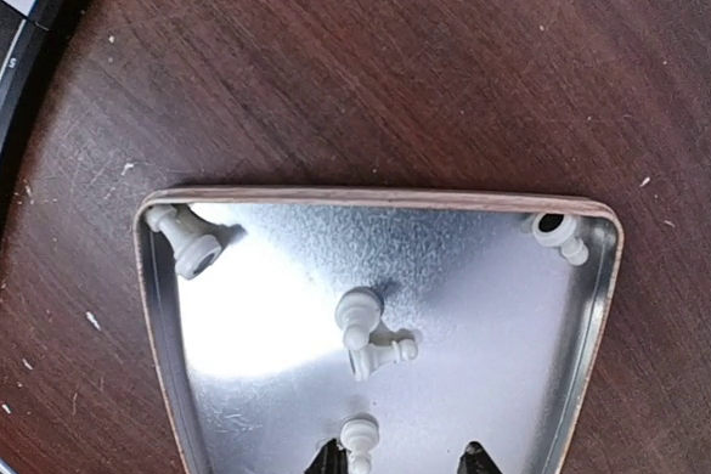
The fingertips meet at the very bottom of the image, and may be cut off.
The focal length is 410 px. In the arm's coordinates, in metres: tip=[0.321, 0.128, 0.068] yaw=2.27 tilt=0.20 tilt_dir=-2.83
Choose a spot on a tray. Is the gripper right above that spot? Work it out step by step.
Tray: pixel (260, 388)
Where the gripper would land: (389, 356)
Offset right in the image ≈ -0.051 m
Offset up in the image ≈ -0.015 m
Image right, in the arm's axes = (cos(yaw), sin(yaw)) = (cos(2.27), sin(2.27)) = (-0.644, 0.765)
Image up, in the arm's axes = (-sin(yaw), cos(yaw)) = (-0.765, -0.644)
Move = offset right × image right + offset up × image up = -0.051 × (-0.644, 0.765) + (-0.015) × (-0.765, -0.644) = (0.044, -0.029) m
New position = tip + move = (0.321, 0.128) + (0.044, -0.029) = (0.365, 0.099) m
Length of the move = √(0.044² + (-0.029)²) = 0.053 m
Lined up (within 0.02 m)? 0.053 ≥ 0.02, so no
